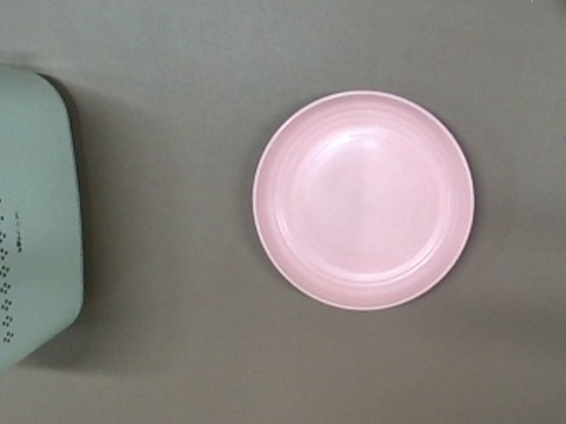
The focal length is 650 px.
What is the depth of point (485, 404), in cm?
64.3
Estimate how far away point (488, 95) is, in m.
0.575
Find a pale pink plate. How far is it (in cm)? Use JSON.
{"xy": [363, 198], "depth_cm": 59.7}
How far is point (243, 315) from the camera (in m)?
0.632
